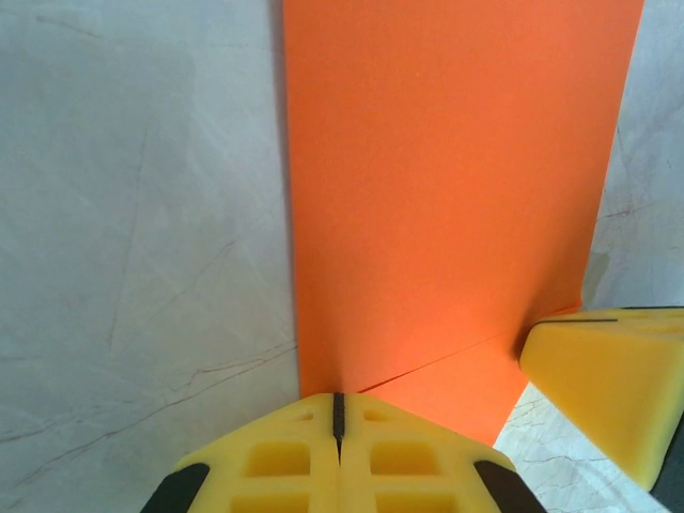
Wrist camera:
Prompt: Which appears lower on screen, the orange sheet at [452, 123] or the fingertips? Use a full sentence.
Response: In the picture, the fingertips appear lower than the orange sheet at [452, 123].

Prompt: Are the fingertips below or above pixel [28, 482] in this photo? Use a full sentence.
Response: In the photo, the fingertips are above pixel [28, 482].

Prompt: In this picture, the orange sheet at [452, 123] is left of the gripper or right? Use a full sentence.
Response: The orange sheet at [452, 123] lies to the gripper's right.

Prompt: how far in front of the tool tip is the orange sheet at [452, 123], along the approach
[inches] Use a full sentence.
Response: Looking down the gripper's axis, the fingertips are behind the orange sheet at [452, 123] by 0.9 in.

